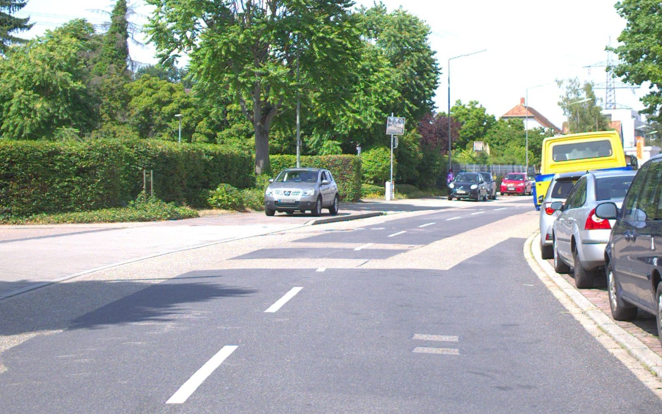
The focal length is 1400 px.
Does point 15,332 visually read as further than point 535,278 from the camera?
No

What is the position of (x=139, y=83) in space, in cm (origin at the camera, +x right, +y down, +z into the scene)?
(-1059, -679, 7734)

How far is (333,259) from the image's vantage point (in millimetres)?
22696

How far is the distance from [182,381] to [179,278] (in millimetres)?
8734

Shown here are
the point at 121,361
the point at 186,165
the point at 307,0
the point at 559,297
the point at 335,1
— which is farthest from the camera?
the point at 335,1

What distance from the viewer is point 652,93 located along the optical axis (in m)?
50.4

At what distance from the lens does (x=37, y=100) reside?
75.4m

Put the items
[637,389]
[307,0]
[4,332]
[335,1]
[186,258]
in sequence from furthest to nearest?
1. [335,1]
2. [307,0]
3. [186,258]
4. [4,332]
5. [637,389]

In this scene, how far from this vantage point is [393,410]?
869 centimetres

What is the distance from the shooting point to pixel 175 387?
9.34 metres

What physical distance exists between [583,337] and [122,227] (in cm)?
2157

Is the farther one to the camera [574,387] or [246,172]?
[246,172]

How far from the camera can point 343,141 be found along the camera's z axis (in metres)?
73.7

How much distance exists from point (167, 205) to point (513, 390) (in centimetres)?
3216

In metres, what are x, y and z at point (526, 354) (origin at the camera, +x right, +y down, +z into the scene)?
(1.60, 1.20, 11.42)

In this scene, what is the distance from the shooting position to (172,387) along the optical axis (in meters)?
9.36

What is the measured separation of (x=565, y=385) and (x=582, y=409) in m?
0.93

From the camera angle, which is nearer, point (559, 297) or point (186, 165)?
point (559, 297)

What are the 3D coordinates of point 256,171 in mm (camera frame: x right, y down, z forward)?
(-2947, -1415, 55190)

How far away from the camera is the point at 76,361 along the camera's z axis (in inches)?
420

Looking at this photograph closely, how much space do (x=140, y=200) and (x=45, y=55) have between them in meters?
37.2

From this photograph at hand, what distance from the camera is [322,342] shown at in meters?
11.7

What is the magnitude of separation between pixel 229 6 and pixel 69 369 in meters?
44.8
